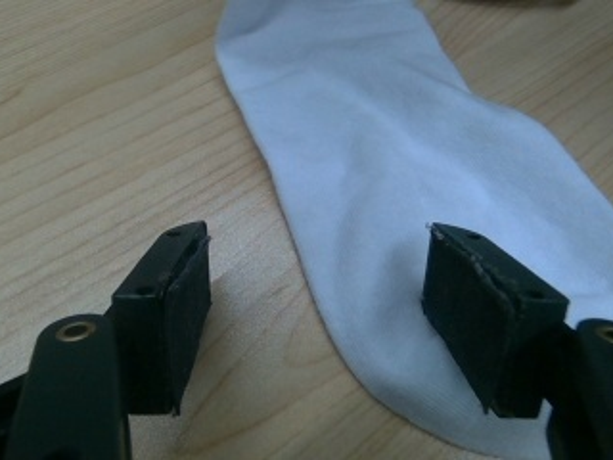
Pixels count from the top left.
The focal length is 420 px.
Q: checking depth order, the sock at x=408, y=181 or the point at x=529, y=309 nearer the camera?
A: point at x=529, y=309
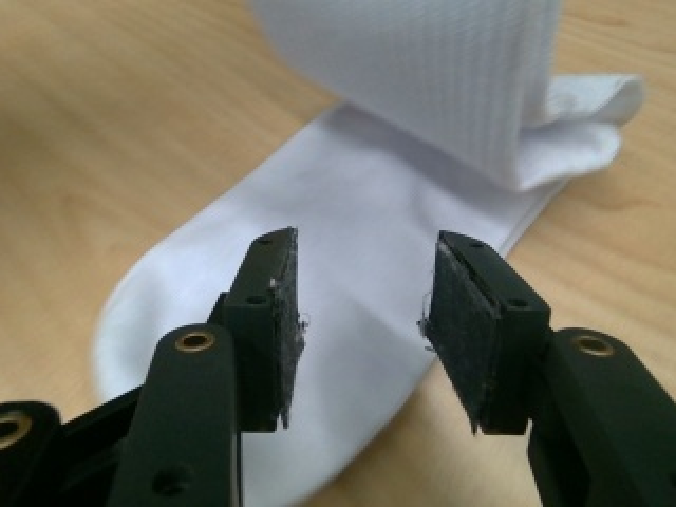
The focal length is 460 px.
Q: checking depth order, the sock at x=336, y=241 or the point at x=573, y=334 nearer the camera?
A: point at x=573, y=334
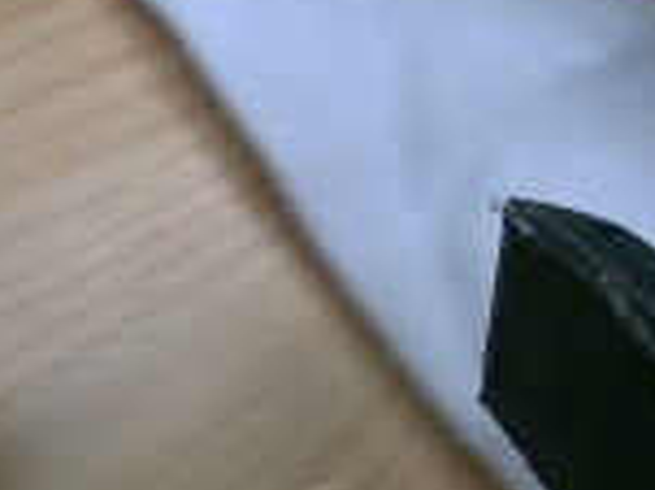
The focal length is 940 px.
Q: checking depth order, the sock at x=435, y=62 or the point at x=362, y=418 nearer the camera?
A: point at x=362, y=418
